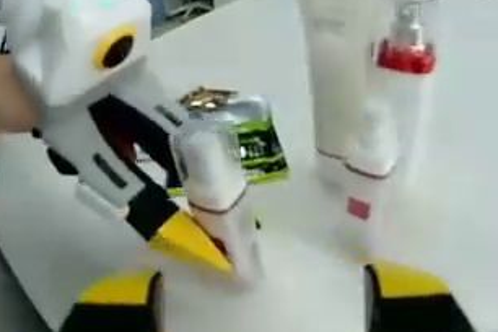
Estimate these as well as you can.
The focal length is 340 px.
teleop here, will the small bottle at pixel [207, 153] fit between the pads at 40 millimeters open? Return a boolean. True
